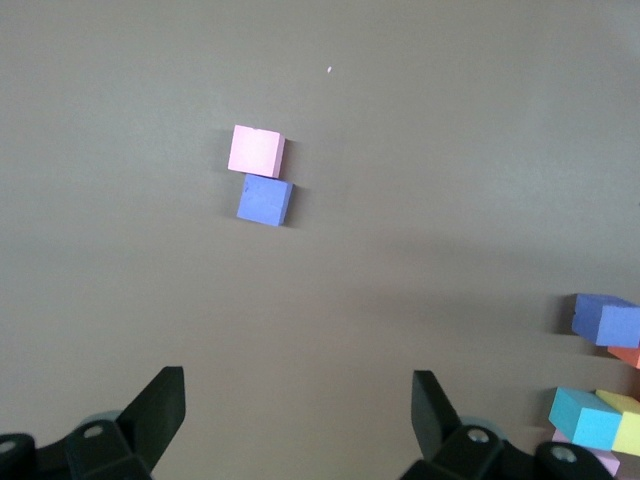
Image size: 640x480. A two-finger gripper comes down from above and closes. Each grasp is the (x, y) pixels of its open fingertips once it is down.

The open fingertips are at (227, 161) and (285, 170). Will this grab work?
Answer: Yes

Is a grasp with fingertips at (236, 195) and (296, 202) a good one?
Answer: Yes

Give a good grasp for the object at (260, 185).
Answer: [[231, 176], [293, 185]]

